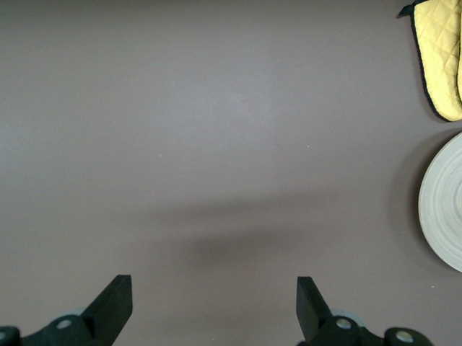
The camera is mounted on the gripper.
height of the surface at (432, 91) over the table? Its height is 0.6 inches.
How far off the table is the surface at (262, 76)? It's 0.0 inches up.
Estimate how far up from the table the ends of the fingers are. I'd estimate 14.7 inches.
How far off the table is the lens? The camera is at 20.9 inches.
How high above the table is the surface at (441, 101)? It's 0.7 inches up.
